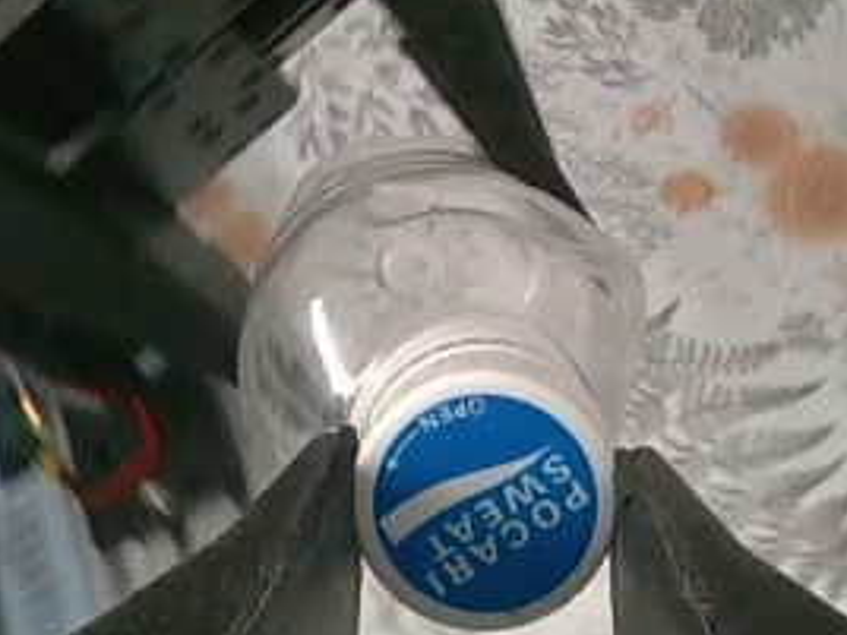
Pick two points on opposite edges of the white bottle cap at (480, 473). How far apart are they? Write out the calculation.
Physical size ≈ 2.8 cm
Endpoints: (360, 477), (612, 470)
Size in pixels = √((612 − 360)² + (477 − 470)²) = 252 px
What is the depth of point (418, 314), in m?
0.176
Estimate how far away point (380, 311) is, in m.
0.178
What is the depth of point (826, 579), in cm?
42.7
